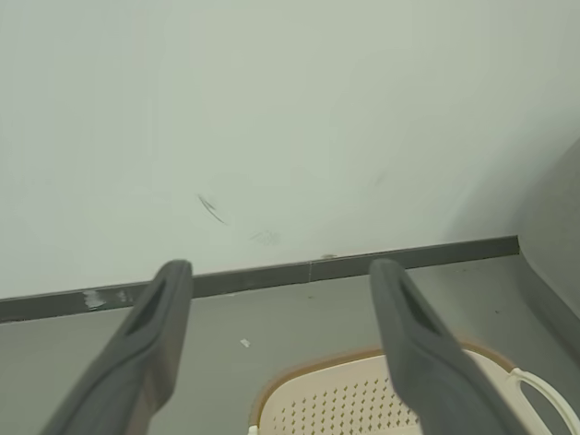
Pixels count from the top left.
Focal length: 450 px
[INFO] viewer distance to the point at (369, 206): 0.727 m.
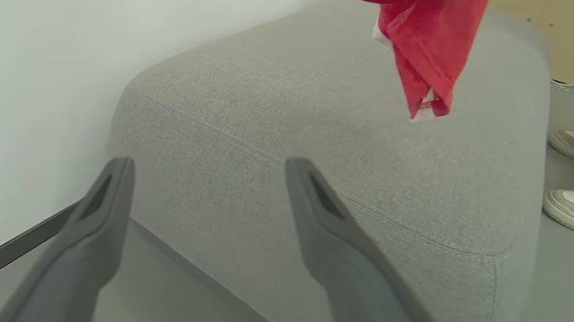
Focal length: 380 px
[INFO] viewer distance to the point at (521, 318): 0.753 m.
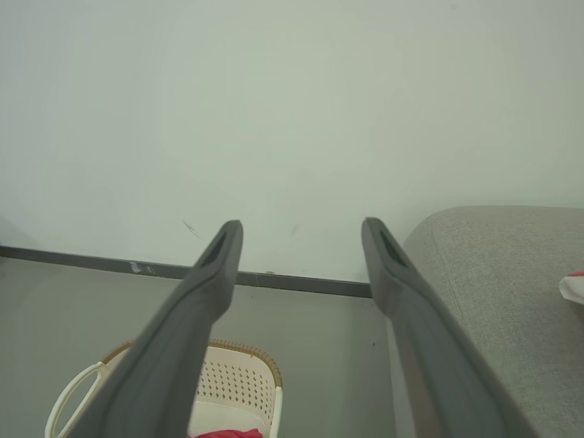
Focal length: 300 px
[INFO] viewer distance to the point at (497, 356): 0.251 m.
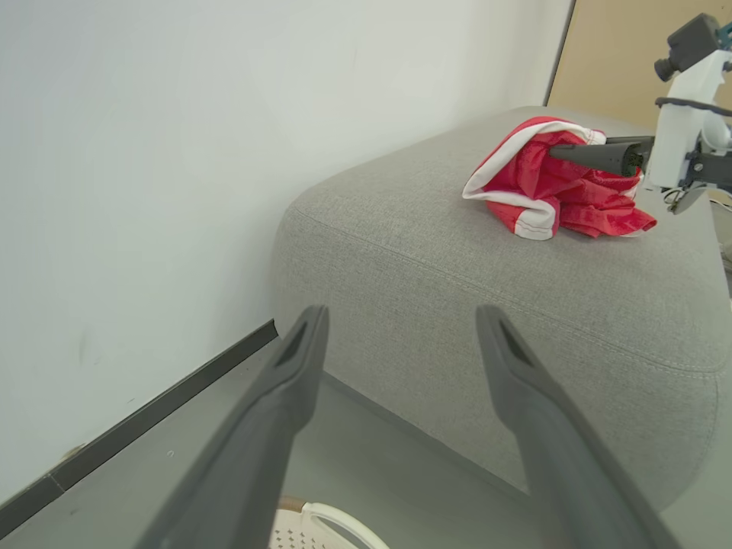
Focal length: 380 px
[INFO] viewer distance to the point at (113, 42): 0.370 m.
